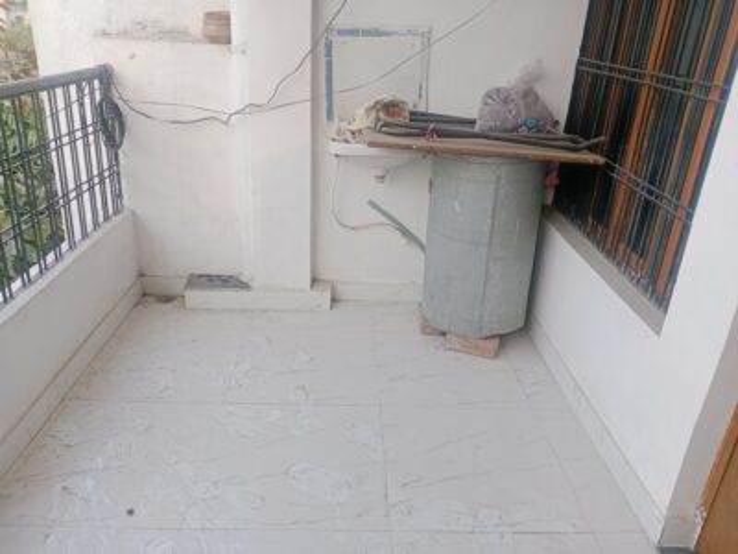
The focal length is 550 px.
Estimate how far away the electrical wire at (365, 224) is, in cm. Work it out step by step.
Edges: (335, 155), (396, 231)
Real size ≈ 46.8 cm
Size in the image = √((396 - 335)² + (231 - 155)²) = 97 px
Depth = focal length × real size / size in the image = 550 × 46.8 / 97 = 265.4 cm
